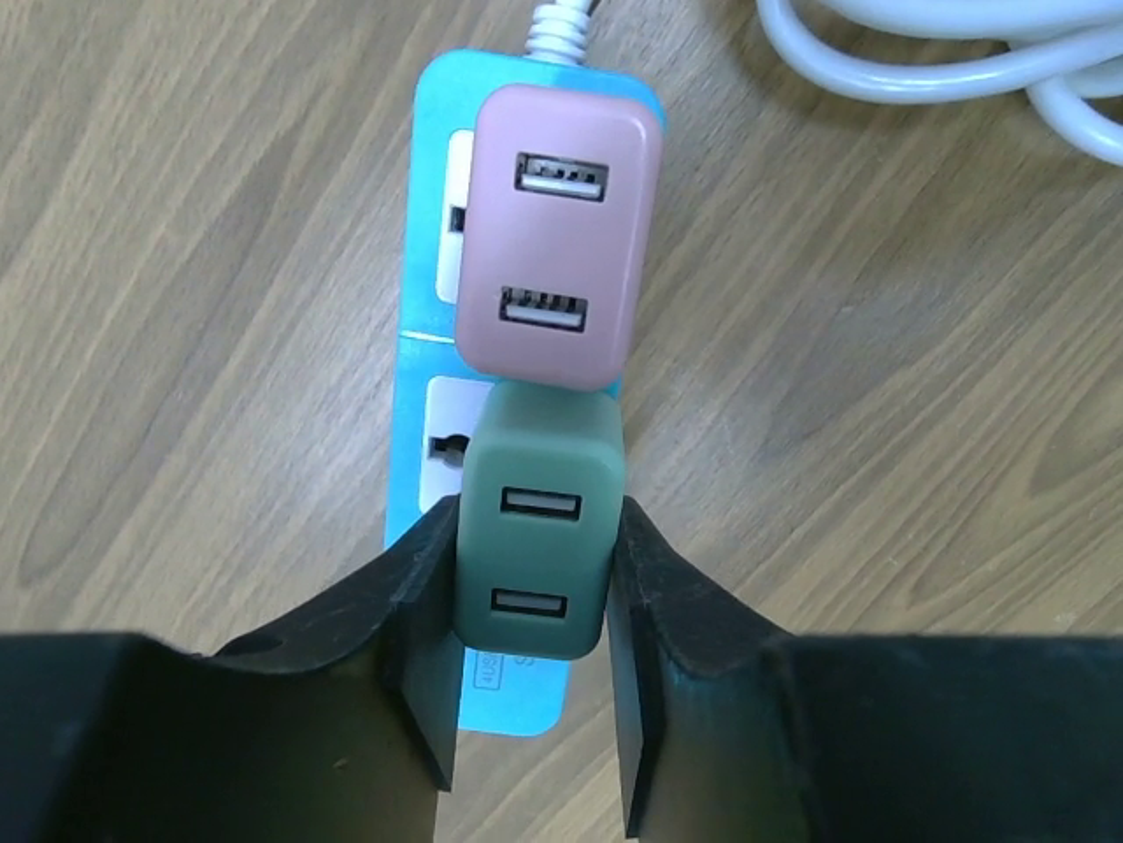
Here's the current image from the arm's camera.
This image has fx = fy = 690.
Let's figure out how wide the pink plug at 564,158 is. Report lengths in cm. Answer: Side to side, the width of the pink plug at 564,158 is about 2.5 cm.
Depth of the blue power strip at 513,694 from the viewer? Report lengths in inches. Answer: The estimated depth of the blue power strip at 513,694 from the camera is 6.5 in.
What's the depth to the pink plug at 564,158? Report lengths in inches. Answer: Measured from the camera, the pink plug at 564,158 is 3.6 in away.
